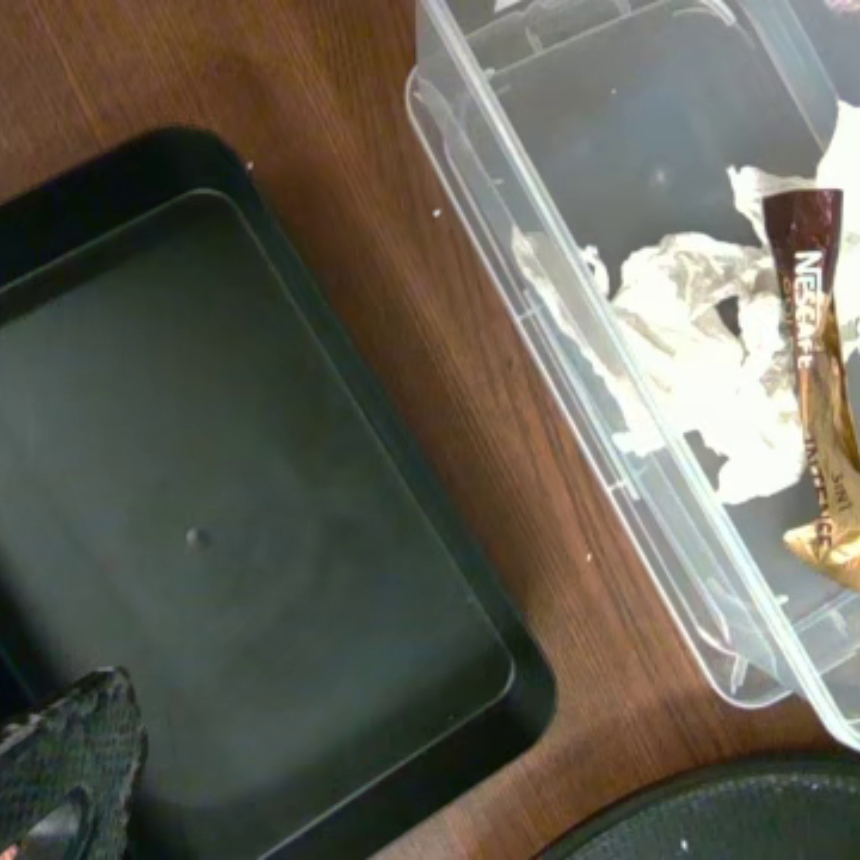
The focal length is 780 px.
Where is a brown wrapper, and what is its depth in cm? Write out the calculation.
Position in the image: (839, 541)
Edge pixels: (811, 192), (835, 579)
Size in the image = √((835 - 811)² + (579 - 192)²) = 388 px
Real size ≈ 16.8 cm
Depth = focal length × real size / size in the image = 780 × 16.8 / 388 = 33.8 cm
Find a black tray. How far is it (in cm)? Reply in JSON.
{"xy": [96, 464], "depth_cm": 30.9}
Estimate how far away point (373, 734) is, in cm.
32.2
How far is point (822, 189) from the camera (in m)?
0.321
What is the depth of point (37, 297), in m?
0.309
